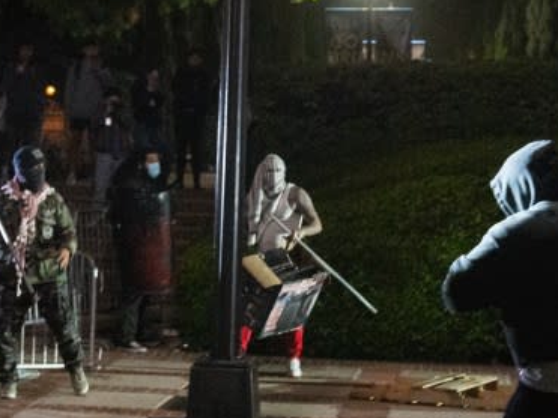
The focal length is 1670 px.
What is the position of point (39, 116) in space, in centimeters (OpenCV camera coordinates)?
(-325, -126, 2257)

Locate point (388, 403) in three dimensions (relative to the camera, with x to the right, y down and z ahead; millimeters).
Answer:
(837, 1486, 12723)

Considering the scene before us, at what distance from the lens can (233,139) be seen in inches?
406

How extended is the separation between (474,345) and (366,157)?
730cm

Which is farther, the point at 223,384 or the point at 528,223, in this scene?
the point at 223,384

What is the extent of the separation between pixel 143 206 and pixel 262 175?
242cm

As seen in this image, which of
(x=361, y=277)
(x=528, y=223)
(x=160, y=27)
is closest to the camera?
(x=528, y=223)

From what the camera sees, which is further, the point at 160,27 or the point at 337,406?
the point at 160,27

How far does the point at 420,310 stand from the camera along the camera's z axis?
50.8 ft

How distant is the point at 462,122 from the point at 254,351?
27.6ft

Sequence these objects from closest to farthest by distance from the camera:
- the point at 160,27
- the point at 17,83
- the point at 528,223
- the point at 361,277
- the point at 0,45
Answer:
the point at 528,223 → the point at 361,277 → the point at 17,83 → the point at 160,27 → the point at 0,45

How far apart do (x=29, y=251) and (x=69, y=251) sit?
31 cm

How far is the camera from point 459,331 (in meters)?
15.4

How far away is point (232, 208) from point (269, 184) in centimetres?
392

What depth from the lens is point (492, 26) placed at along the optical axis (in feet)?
96.8

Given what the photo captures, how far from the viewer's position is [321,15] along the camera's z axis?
1268 inches

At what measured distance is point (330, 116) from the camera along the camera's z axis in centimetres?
2345

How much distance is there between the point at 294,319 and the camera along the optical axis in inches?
523

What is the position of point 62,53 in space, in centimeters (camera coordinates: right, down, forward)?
(-483, -348, 3711)

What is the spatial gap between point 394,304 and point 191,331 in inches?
78.9

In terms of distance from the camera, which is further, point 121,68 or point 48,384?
point 121,68

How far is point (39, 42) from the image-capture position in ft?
116

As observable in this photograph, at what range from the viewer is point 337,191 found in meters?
18.9
